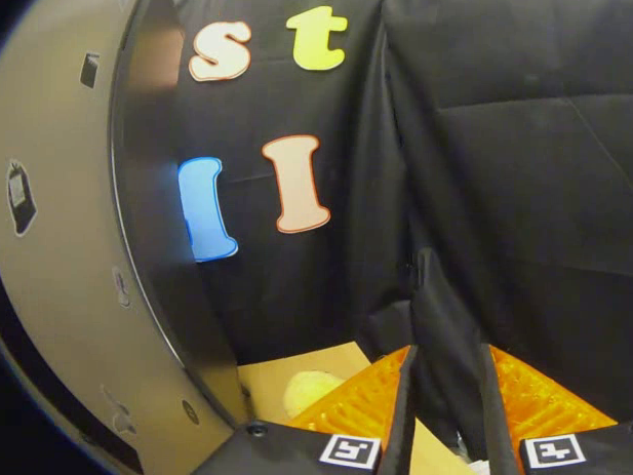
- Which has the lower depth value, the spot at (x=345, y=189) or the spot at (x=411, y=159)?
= spot at (x=411, y=159)
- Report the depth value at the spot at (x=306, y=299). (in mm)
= 1027
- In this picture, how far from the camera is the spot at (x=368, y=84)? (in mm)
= 927
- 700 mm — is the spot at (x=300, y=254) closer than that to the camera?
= no
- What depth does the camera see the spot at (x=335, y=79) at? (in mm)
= 913
